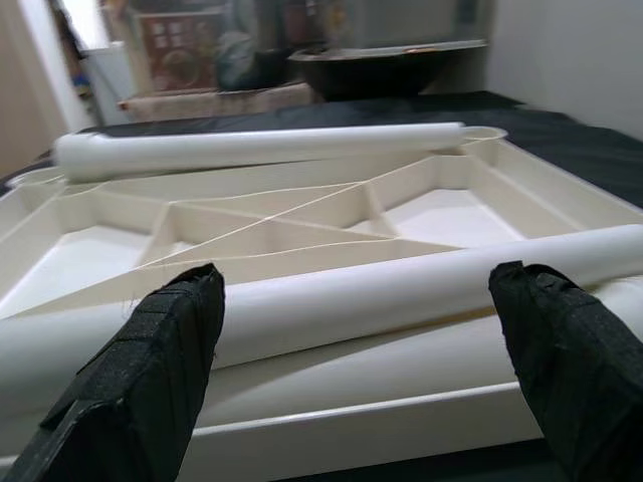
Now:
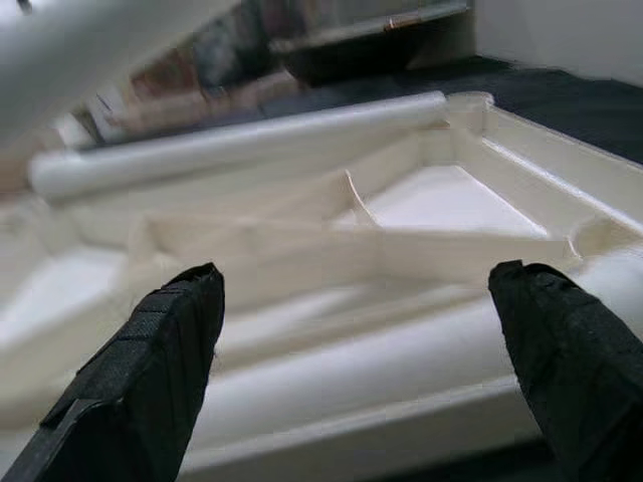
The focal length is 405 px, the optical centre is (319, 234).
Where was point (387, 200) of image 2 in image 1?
[401, 216]
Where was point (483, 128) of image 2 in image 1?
[495, 159]
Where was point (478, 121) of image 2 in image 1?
[491, 152]
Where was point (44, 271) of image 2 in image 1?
[63, 246]
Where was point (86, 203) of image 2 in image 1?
[108, 186]
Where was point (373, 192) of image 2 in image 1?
[389, 207]
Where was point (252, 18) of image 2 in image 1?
[275, 27]
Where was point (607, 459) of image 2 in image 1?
on the gripper
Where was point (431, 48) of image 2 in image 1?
[445, 78]
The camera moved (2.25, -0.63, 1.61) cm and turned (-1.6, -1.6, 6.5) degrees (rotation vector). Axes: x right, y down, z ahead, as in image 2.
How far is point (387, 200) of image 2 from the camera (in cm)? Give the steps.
In image 1: (401, 216)
Lens distortion: small
Corrected for the turn = (401, 216) rotated by (1.6, 1.6, -6.5) degrees = (410, 195)
Disparity in x = 410 - 387 = 23 px
Pixels from centre = 410 - 319 = 91 px
Depth = (focal length * move right - pixels from centre * move ahead) / disparity = (405 * 2.25 - 91 * 1.61) / 23 = (911.25 - 146.51) / 23 = 764.74 / 23 = 33.2 cm
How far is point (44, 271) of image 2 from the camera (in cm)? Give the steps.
In image 1: (63, 246)
Lens distortion: small
Corrected for the turn = (63, 246) rotated by (1.6, 1.6, -6.5) degrees = (81, 262)
Disparity in x = 81 - 44 = 37 px
Pixels from centre = 81 - 319 = -238 px
Depth = (focal length * move right - pixels from centre * move ahead) / disparity = (405 * 2.25 - (-238) * 1.61) / 37 = (911.25 - (-383.18)) / 37 = 1294.43 / 37 = 35.0 cm
